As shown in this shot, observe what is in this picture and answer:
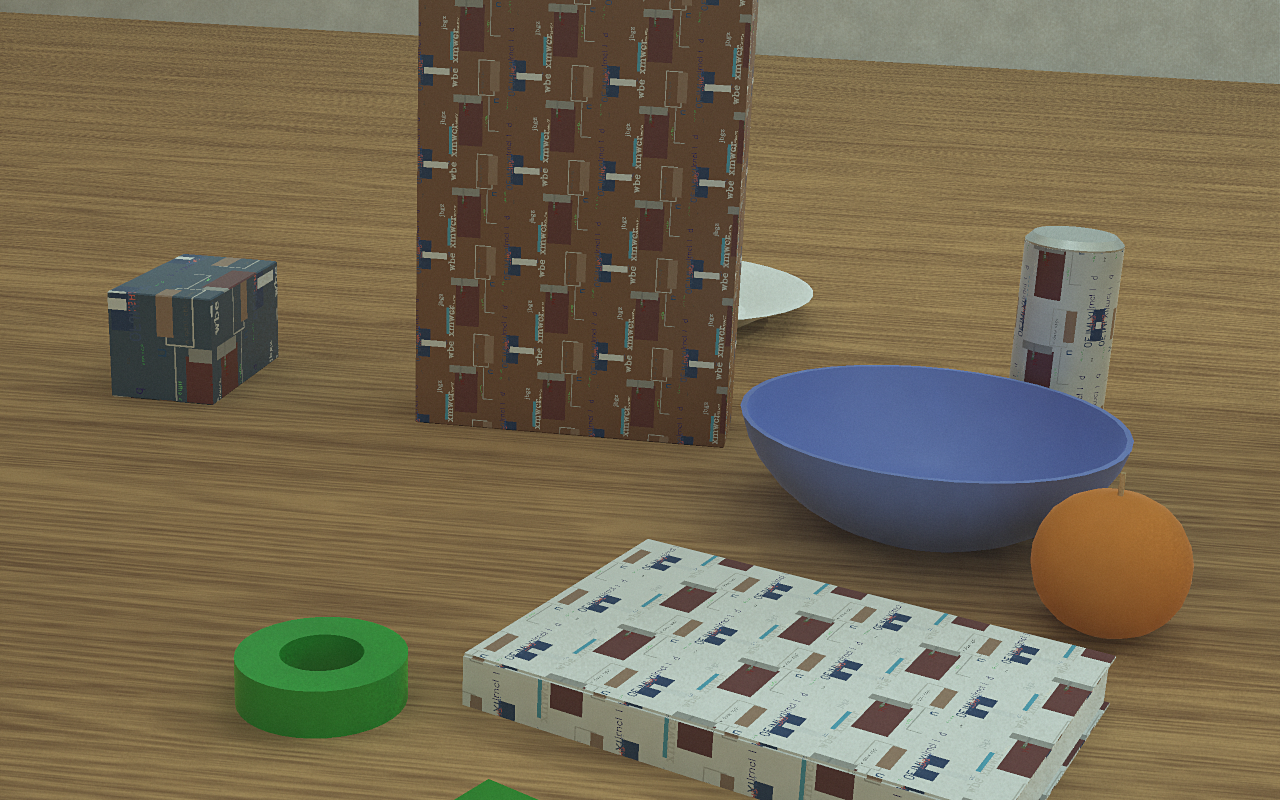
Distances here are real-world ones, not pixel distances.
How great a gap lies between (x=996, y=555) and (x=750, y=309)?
471 mm

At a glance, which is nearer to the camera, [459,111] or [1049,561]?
[1049,561]

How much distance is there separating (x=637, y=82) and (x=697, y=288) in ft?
0.385

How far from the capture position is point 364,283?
130.6 centimetres

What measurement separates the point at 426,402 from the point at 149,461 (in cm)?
16.2

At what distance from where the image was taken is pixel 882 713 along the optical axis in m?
0.610

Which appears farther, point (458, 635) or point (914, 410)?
point (914, 410)

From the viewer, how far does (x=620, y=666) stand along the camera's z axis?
0.637 metres

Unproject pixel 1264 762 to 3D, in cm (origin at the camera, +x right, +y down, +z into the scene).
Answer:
(23.5, 13.6, 63.3)

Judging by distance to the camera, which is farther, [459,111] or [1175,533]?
[459,111]

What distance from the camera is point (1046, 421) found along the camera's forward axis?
90.3cm

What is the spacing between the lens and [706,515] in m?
0.856

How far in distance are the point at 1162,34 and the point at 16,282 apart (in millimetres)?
2534

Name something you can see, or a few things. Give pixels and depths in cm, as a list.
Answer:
- bowl (931,443): 92.5 cm

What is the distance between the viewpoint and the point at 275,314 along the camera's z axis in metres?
1.083

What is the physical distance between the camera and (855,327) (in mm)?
1245

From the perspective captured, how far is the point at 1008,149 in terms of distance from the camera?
219.2 centimetres

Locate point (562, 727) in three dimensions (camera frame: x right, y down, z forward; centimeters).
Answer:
(-2.9, 12.2, 62.6)
